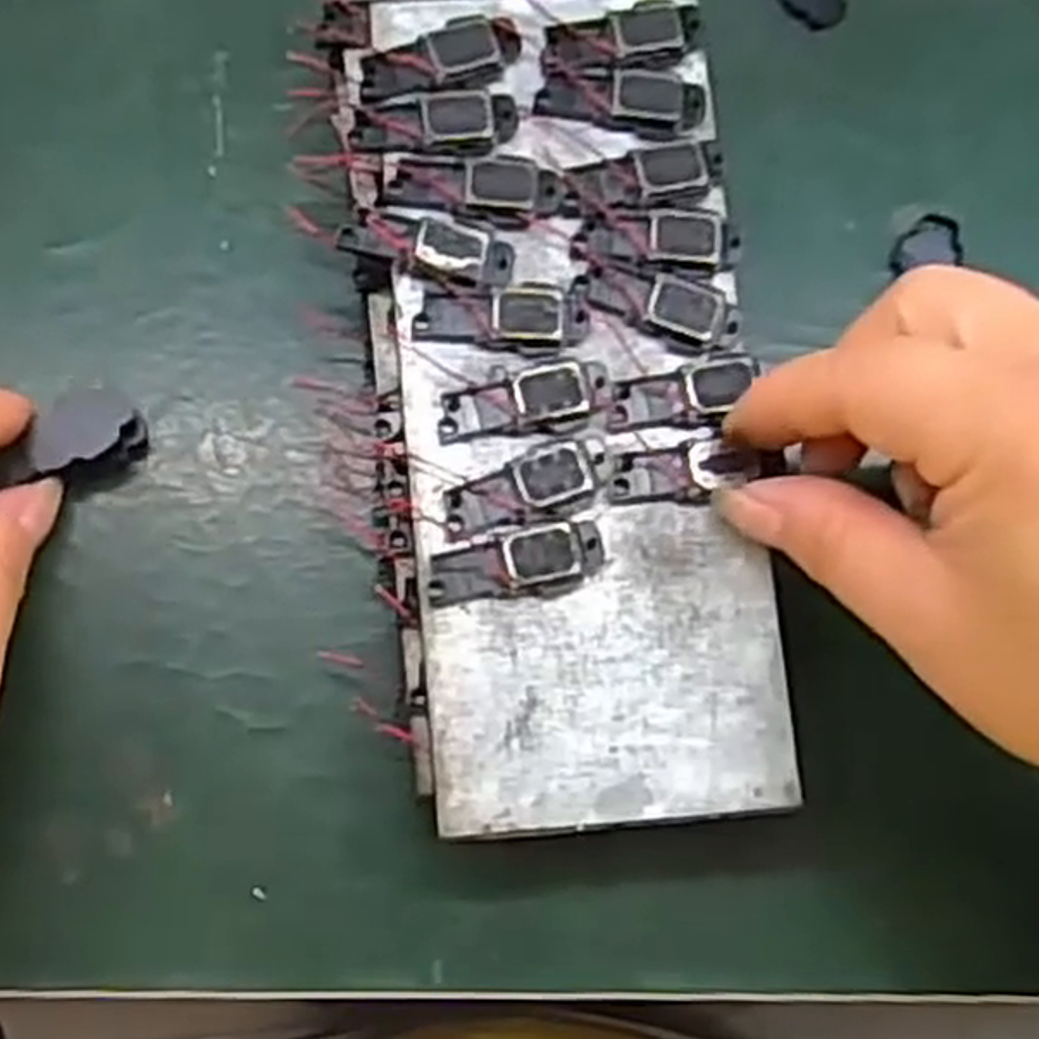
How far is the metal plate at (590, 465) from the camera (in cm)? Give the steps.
Opposite edges: (505, 0), (601, 832)
True size ≈ 19.4 cm
Apparent size = √((601 - 505)² + (832 - 0)²) = 838 px
Focal length ≈ 1260 px
Depth = focal length · true size / apparent size = 1260 · 19.4 / 838 = 29.2 cm
